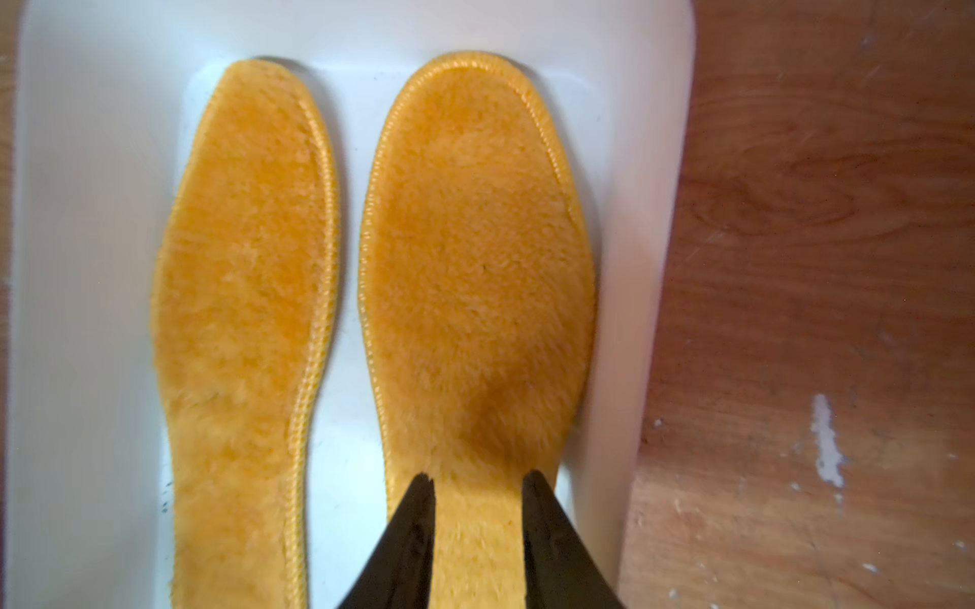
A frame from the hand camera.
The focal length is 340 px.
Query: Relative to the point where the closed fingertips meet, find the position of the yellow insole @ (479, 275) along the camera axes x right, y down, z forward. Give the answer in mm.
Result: 0, -57, 18
